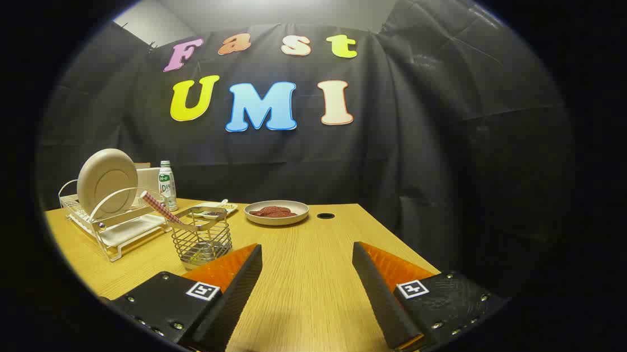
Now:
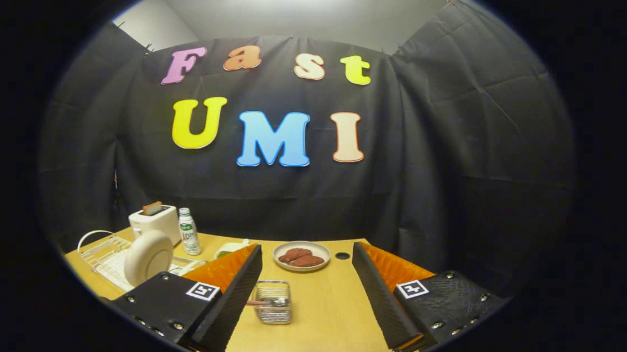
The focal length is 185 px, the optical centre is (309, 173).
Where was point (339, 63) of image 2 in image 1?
[325, 41]
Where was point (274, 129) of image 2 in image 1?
[262, 97]
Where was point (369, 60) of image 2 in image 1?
[355, 38]
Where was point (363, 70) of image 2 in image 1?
[349, 45]
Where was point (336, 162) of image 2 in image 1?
[325, 125]
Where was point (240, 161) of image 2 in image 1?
[229, 127]
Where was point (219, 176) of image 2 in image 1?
[210, 143]
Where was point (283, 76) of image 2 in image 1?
[271, 54]
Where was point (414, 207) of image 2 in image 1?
[413, 169]
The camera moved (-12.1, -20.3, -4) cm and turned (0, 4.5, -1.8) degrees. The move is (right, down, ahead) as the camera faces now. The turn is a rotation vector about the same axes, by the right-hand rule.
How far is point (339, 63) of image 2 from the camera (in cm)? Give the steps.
Same point in image 1: (325, 41)
Lens distortion: too large to triangulate
Depth ≈ 93.8 cm
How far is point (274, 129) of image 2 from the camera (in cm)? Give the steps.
Same point in image 1: (262, 97)
Lens distortion: too large to triangulate
Depth ≈ 86.4 cm
